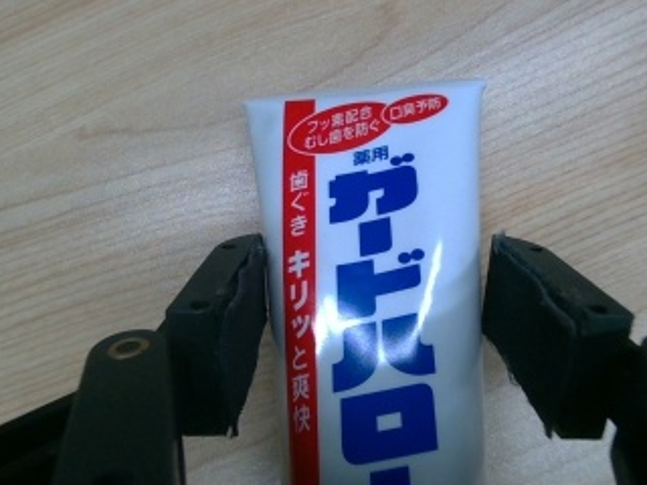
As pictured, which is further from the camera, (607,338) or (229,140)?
(229,140)

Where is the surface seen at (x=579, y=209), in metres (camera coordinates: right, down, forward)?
(0.068, -0.009, 0.114)

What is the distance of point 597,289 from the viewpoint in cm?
7.1

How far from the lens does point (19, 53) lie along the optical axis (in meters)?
0.135

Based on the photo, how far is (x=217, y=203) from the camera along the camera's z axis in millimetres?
123

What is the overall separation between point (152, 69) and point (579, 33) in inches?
4.82

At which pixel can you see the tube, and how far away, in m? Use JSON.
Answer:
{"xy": [375, 273], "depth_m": 0.090}

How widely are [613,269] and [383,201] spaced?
0.066m

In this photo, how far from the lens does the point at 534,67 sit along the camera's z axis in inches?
4.72

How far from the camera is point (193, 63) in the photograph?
0.129m

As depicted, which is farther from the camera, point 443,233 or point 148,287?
point 148,287

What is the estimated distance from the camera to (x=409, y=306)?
0.285 ft

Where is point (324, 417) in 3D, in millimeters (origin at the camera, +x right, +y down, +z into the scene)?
(0, 33, 82)

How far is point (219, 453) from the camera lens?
0.114 meters

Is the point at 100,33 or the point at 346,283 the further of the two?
the point at 100,33

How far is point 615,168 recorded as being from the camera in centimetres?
11.4

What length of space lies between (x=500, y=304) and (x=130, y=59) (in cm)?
12.3

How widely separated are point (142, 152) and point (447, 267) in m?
0.091
